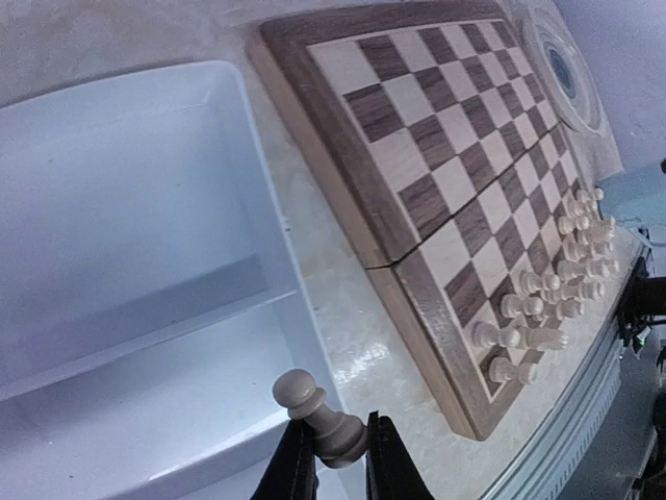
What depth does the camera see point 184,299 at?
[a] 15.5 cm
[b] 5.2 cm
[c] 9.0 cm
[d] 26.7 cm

a

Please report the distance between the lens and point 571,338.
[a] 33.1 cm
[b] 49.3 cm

a

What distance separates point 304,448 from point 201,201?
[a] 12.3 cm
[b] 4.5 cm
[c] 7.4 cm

a

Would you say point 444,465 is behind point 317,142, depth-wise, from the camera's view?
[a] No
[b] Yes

b

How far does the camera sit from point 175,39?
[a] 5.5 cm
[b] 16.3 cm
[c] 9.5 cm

b

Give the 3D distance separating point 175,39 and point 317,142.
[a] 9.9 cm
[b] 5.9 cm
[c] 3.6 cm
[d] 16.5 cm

a

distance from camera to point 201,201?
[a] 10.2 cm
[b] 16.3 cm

b

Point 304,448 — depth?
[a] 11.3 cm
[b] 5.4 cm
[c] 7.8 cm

c

